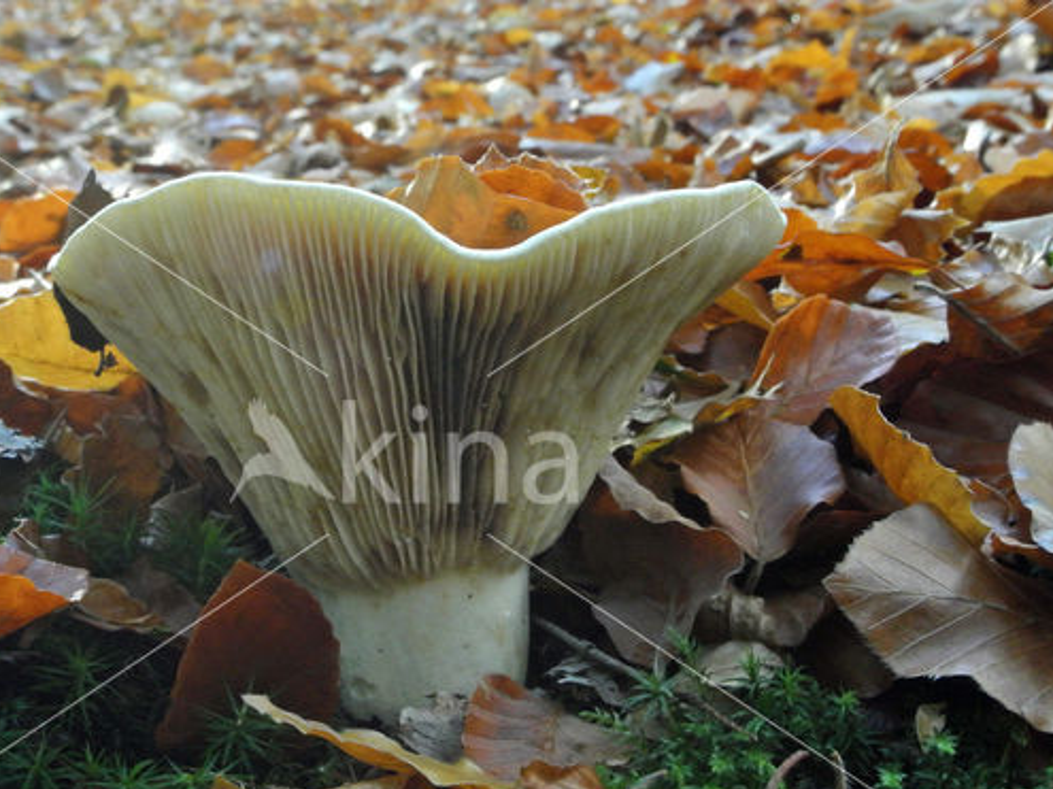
> Does the mushroom at (405, 385) appear deeper in the image than the yellow leaf at (35, 347)?
no
> If I'm looking through this camera, how far away is the mushroom base?
29.1 cm.
> How far away from the viewer does the spot at pixel (917, 605) sit?
It's 25.7 cm away.
> Please report the distance between the lens and the spot at pixel (915, 296).
The depth is 33.8 cm.
